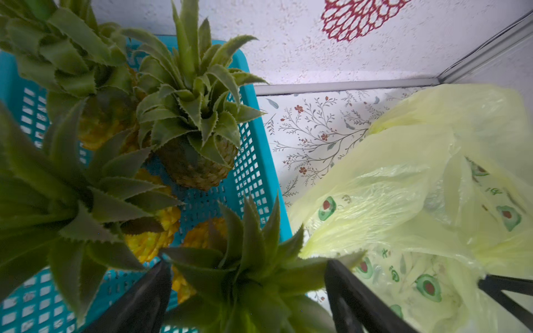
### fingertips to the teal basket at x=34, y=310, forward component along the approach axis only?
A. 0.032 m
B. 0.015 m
A

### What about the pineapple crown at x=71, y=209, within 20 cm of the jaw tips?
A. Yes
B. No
A

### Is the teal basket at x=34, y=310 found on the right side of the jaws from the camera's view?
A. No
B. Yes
A

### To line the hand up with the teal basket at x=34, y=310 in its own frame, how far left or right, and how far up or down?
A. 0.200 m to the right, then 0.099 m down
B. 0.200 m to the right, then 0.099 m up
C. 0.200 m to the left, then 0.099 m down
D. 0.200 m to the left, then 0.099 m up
C

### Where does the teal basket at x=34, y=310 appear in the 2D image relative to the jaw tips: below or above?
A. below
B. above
A

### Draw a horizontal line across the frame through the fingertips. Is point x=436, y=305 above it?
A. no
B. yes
A

